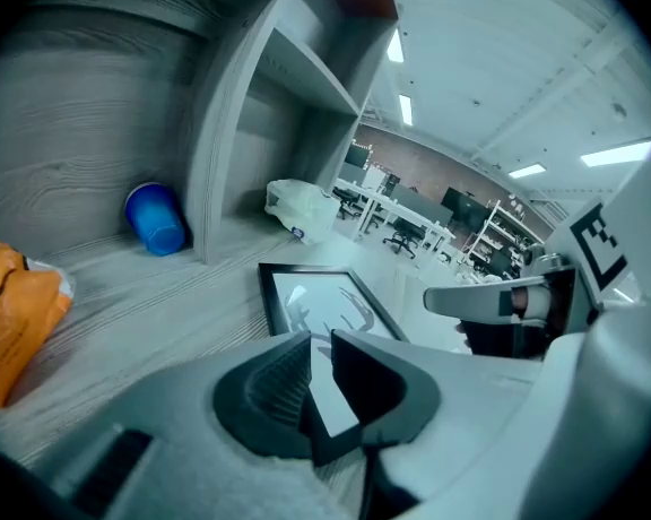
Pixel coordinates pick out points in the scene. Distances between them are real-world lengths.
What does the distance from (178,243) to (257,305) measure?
127 mm

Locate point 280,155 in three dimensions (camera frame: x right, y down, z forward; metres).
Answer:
(-0.098, -0.233, 0.333)

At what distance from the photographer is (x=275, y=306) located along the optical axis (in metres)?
0.16

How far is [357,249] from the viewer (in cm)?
40.0

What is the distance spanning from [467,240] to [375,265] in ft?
16.69

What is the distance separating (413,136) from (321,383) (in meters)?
5.47

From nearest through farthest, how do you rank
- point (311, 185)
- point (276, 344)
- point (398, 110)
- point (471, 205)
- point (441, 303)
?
point (276, 344), point (441, 303), point (311, 185), point (398, 110), point (471, 205)

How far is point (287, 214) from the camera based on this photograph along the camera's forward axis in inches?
11.99

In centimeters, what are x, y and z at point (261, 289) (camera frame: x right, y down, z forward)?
(-7.1, 3.4, 18.2)

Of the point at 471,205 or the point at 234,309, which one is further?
the point at 471,205

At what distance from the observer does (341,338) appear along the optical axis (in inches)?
3.68

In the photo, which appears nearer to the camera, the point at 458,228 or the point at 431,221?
the point at 431,221

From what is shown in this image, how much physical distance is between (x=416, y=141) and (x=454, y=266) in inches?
132.53

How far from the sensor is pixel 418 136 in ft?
11.89

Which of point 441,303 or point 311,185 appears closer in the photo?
point 441,303

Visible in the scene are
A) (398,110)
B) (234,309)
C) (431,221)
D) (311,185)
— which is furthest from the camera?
(398,110)

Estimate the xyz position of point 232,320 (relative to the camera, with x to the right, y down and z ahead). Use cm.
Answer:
(-8.6, 5.8, 14.3)

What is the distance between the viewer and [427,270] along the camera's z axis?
2.74 meters

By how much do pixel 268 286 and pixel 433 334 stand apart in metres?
0.25

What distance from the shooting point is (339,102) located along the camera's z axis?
0.23 metres

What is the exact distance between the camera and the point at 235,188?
289mm

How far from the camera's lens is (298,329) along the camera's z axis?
0.15m

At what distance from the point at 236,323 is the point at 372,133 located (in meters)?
5.68
